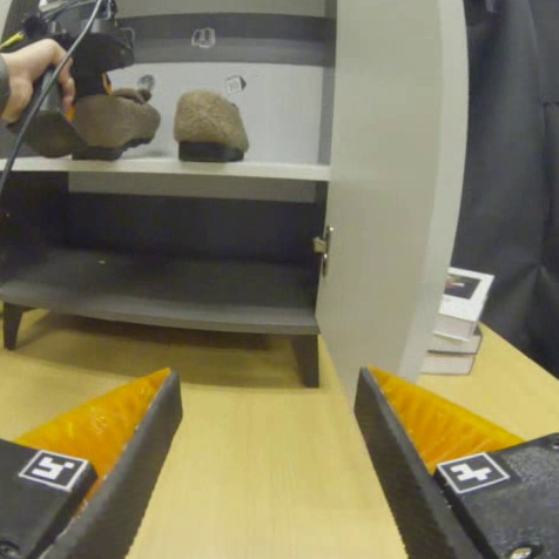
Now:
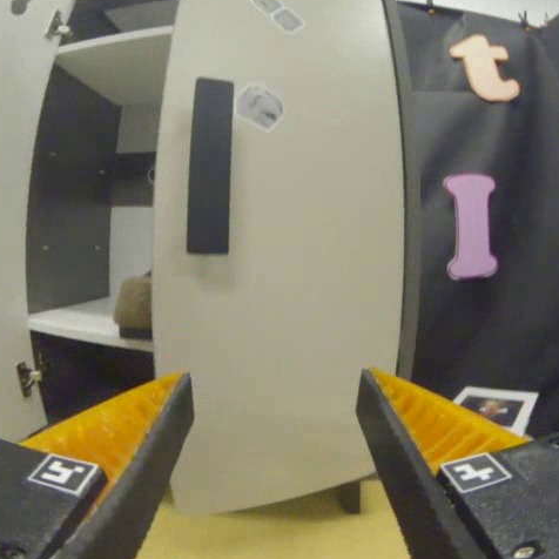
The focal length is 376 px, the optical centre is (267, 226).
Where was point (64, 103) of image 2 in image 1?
out of view
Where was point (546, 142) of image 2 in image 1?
[509, 50]
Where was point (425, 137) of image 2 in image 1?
hidden
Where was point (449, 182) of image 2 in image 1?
hidden
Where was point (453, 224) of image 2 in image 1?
hidden
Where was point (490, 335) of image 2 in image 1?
hidden
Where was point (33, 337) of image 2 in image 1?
out of view
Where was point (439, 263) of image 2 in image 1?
hidden
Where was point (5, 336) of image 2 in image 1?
out of view
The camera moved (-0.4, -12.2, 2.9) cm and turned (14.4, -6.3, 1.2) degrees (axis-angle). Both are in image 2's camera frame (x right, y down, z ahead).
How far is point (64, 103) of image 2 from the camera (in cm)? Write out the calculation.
Same point in image 1: out of view, so can't triangulate
Depth ≈ 51.7 cm
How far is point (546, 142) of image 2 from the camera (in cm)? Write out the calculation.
Same point in image 1: (509, 50)
Lens distortion: too large to triangulate
Depth ≈ 84.8 cm
